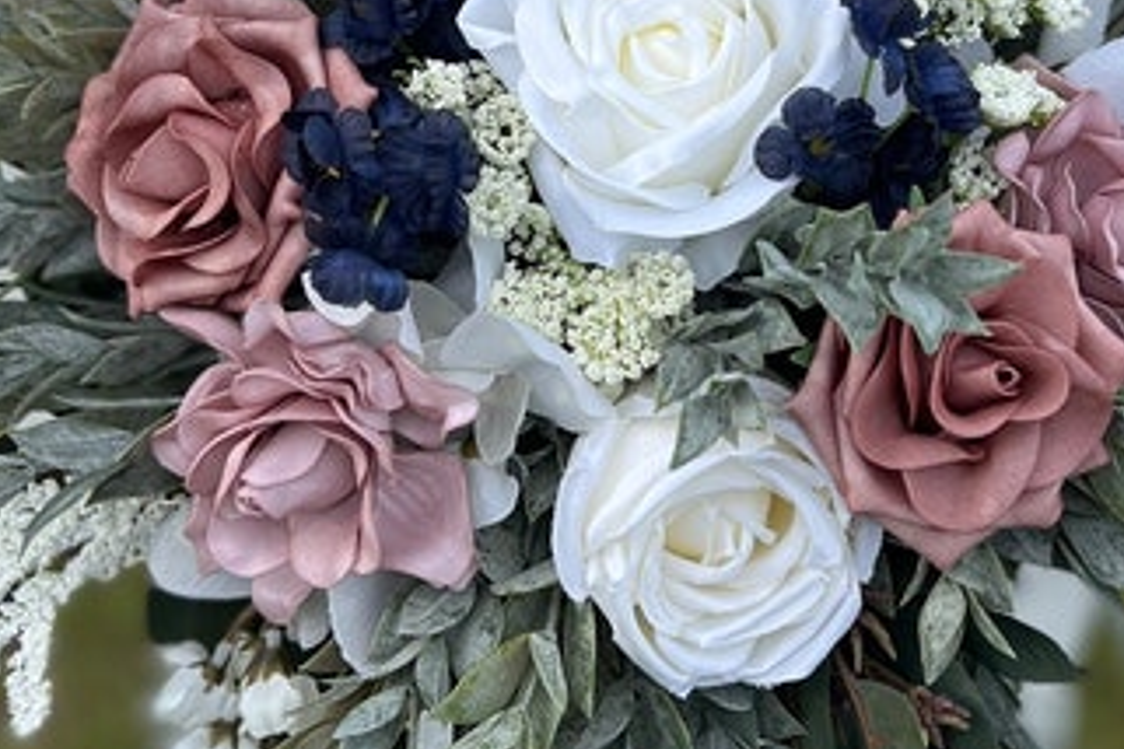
**Question:** Distance of the navy blue flower at column 379, row 190 from the lens?
**Answer:** 75.6 cm

**Question:** Tell me how far it is between the white rose at column 660, row 54 and the surface at column 351, row 57.
**Answer:** 6.9 cm

**Question:** camera to the bridal bouquet distance pls
**Answer:** 76.7 cm

